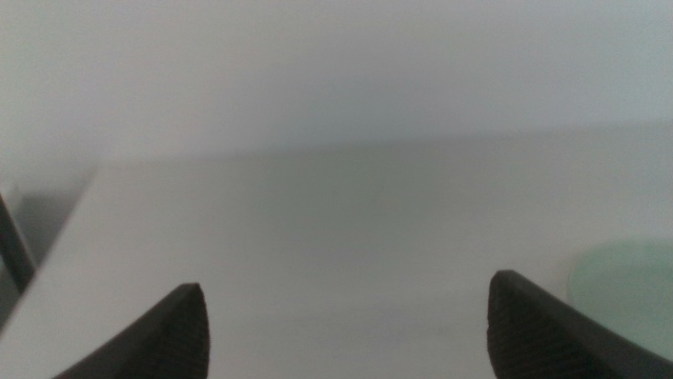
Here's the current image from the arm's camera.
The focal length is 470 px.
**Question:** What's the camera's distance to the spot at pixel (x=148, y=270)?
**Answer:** 44.0 centimetres

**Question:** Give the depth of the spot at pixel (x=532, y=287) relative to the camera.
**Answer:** 10.5 centimetres

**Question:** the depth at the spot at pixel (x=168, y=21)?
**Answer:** 55.9 centimetres

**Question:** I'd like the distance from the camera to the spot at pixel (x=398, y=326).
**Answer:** 37.4 centimetres

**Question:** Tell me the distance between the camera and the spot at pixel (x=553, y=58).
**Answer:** 63.6 centimetres

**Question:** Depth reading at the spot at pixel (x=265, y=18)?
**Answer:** 56.9 centimetres

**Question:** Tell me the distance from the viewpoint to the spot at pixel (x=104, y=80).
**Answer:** 58.3 centimetres

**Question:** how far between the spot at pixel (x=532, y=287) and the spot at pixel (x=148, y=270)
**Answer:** 40.4 centimetres

